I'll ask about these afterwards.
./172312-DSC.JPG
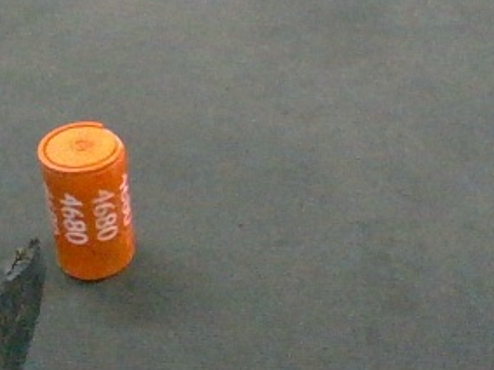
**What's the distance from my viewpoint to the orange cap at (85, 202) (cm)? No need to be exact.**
37

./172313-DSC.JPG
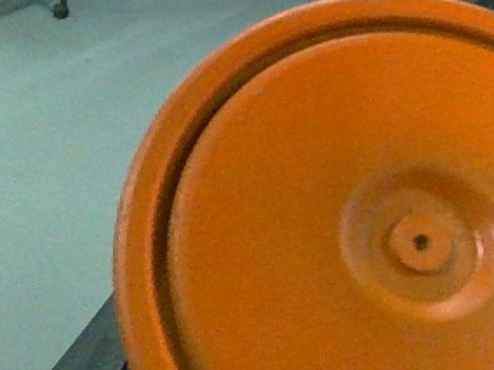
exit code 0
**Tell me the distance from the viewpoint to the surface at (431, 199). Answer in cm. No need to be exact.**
7

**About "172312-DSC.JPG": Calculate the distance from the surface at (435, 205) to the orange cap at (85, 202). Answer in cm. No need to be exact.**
23

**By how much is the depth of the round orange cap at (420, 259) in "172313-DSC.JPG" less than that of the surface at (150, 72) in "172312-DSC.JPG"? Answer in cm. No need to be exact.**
55

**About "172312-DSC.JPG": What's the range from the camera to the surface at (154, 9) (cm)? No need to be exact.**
74

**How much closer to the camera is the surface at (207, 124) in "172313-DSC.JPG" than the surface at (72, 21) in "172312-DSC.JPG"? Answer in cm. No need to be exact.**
64

